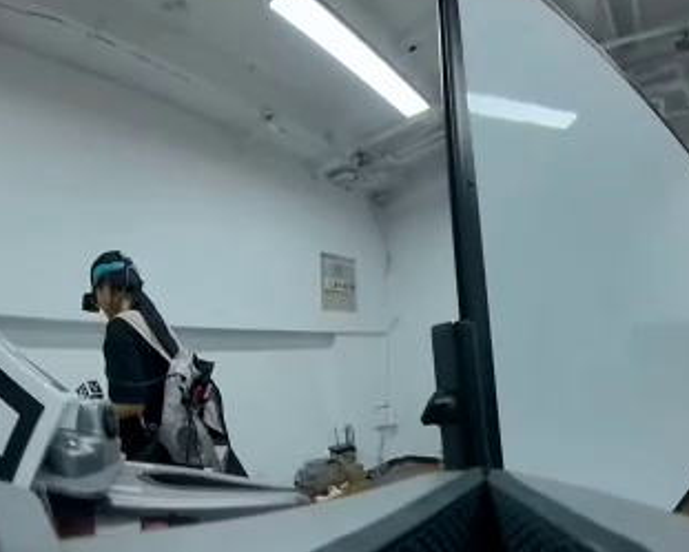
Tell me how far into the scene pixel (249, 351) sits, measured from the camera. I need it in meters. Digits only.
2.925
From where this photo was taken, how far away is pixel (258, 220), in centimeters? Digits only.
315.0
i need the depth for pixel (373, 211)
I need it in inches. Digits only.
163.0
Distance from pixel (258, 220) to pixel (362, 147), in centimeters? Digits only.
112.0
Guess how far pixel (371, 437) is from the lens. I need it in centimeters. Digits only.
346.2
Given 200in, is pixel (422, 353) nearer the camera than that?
yes
